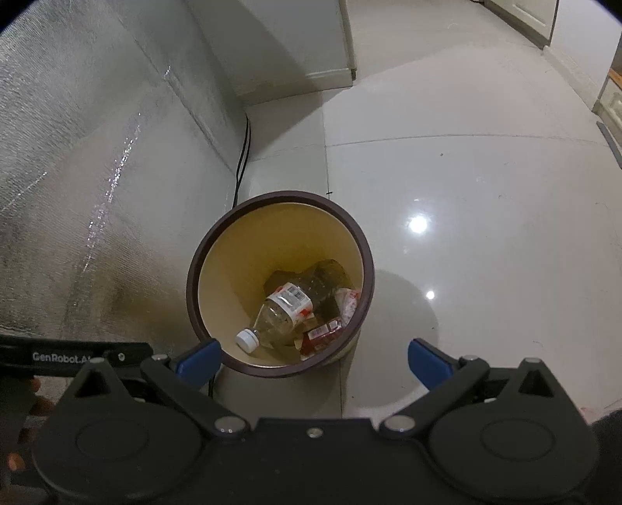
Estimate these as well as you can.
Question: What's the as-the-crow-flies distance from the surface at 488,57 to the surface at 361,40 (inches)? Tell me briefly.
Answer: The distance from the surface at 488,57 to the surface at 361,40 is 22.9 inches.

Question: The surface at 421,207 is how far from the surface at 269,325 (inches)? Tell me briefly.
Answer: distance from the surface at 269,325 to the surface at 421,207 is roughly 17.5 inches

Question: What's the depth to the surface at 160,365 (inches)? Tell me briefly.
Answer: The surface at 160,365 sits 3.2 inches from the camera.

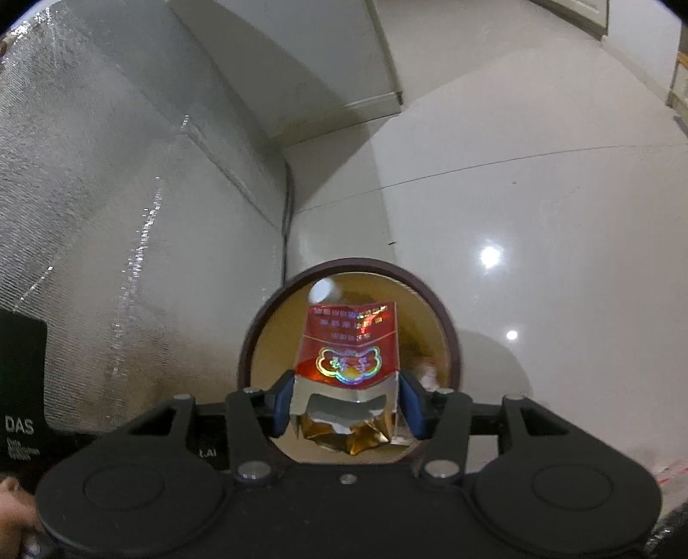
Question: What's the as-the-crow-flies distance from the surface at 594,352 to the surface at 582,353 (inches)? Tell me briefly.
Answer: The distance from the surface at 594,352 to the surface at 582,353 is 1.1 inches.

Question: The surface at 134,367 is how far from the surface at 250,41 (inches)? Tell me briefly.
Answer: distance from the surface at 250,41 to the surface at 134,367 is roughly 31.1 inches

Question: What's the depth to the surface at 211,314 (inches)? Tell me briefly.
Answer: The surface at 211,314 sits 18.3 inches from the camera.

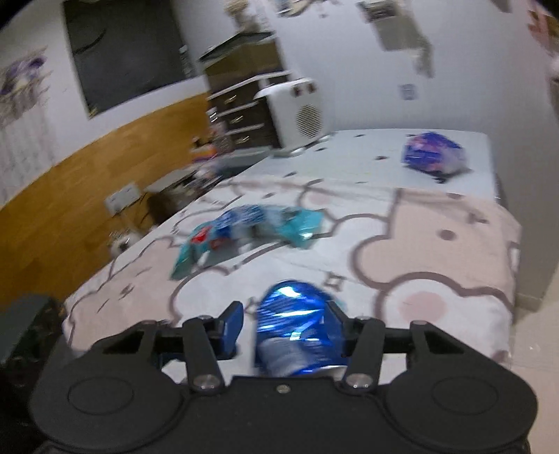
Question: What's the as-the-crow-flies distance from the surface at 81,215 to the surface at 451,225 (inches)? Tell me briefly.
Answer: The distance from the surface at 81,215 to the surface at 451,225 is 49.8 inches.

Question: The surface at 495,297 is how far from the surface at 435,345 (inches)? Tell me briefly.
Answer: distance from the surface at 435,345 to the surface at 495,297 is roughly 8.1 inches

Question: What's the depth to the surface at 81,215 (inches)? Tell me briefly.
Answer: The surface at 81,215 sits 34.8 inches from the camera.

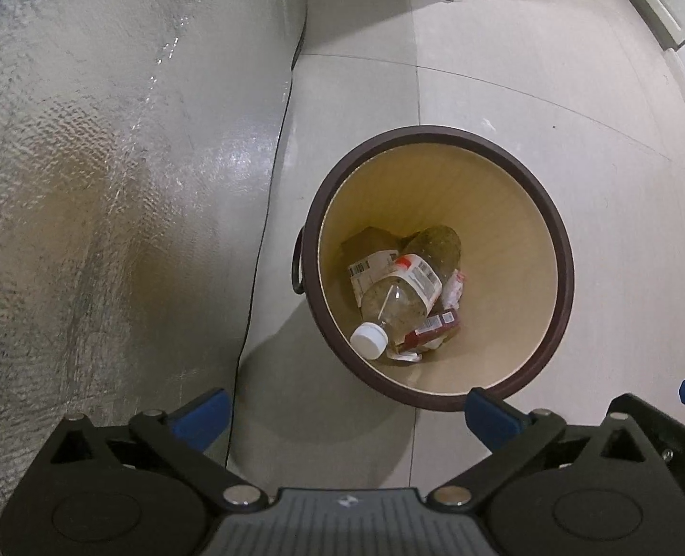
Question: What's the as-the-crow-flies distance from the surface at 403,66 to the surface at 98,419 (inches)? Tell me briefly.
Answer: The distance from the surface at 403,66 to the surface at 98,419 is 29.0 inches.

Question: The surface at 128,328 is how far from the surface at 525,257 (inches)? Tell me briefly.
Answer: distance from the surface at 525,257 to the surface at 128,328 is roughly 14.3 inches

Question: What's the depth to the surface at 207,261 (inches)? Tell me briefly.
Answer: The surface at 207,261 sits 13.1 inches from the camera.

